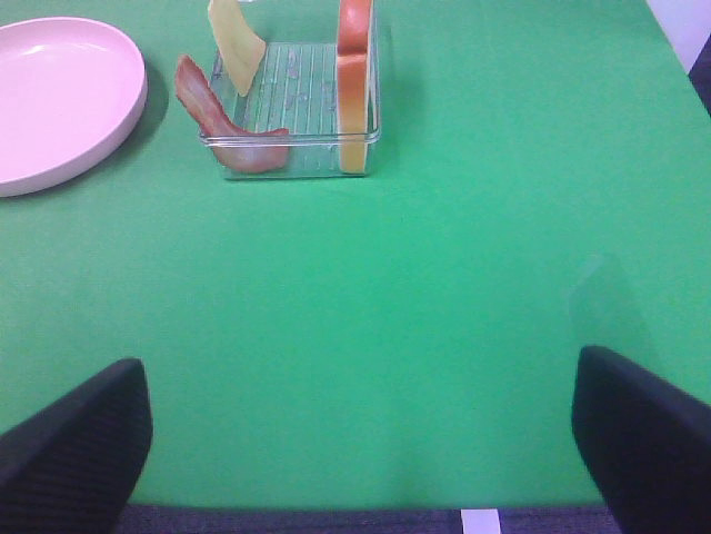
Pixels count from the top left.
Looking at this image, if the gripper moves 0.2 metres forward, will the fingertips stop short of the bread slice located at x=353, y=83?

yep

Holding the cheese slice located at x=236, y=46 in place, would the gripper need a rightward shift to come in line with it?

nope

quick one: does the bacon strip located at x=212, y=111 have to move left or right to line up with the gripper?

right

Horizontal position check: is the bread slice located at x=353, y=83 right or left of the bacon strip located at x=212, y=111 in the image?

right

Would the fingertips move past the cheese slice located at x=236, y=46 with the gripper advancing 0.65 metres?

yep

